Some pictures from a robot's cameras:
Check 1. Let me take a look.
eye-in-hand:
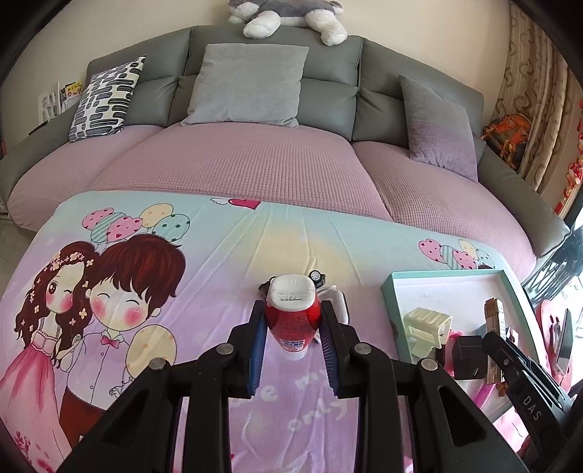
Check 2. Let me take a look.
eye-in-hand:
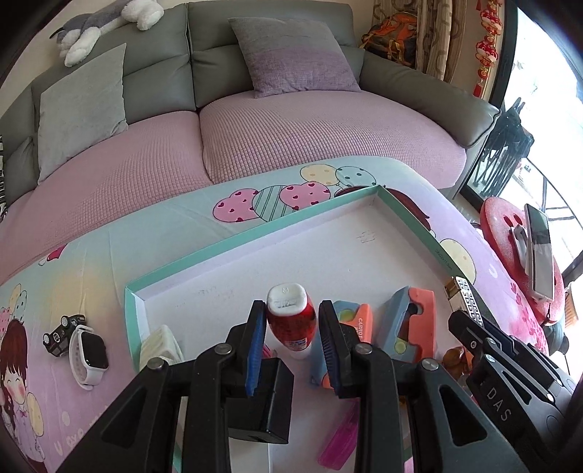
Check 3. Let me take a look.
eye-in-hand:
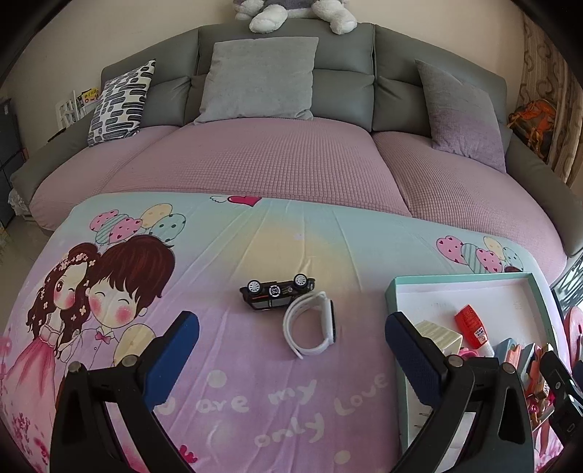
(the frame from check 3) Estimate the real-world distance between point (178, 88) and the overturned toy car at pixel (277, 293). 104.4 centimeters
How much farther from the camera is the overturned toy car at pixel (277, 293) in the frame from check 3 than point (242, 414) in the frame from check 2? 11.2 centimeters
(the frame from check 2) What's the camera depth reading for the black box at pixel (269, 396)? 10.2 centimeters
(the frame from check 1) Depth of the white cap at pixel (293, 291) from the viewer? 11.3 centimeters
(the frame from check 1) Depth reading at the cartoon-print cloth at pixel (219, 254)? 27.3 centimeters
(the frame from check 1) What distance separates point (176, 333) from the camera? 19.9 centimeters
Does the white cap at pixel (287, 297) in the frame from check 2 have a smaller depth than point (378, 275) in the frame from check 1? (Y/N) Y
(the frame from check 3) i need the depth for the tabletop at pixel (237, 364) 18.4 centimeters
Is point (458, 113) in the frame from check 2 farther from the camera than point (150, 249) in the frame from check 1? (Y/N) Y
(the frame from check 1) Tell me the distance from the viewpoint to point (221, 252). 27.7 centimeters
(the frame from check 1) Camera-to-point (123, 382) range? 14.8 centimeters
